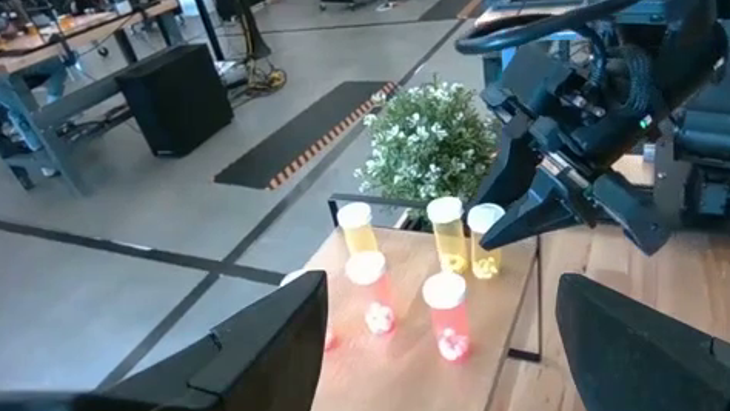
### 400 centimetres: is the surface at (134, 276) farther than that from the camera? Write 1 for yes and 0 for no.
0

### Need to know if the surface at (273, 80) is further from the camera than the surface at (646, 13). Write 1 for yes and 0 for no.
1

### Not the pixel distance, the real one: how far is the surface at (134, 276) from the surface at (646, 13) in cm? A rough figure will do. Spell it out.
two hundred thirty-nine centimetres

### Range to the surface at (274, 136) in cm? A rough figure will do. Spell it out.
three hundred twenty-seven centimetres

